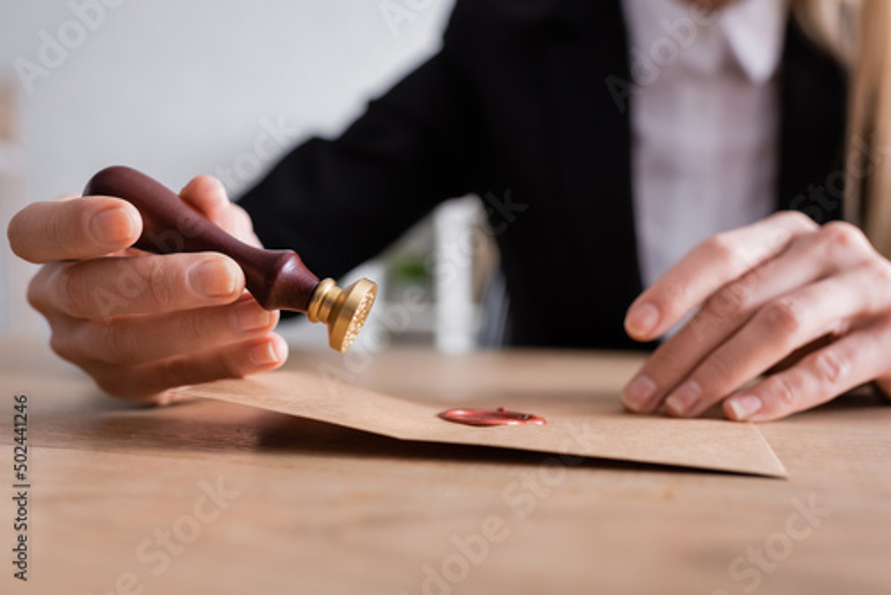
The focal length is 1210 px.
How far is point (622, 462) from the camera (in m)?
0.30
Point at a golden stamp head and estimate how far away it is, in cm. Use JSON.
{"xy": [343, 310], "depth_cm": 31.9}
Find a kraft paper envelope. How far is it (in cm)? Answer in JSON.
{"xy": [553, 435], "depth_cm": 31.0}
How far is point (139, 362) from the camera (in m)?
0.37
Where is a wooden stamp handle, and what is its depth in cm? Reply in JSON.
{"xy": [205, 236], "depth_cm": 33.6}
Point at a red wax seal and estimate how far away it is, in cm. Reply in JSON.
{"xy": [490, 417], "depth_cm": 34.1}
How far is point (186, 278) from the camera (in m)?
0.32
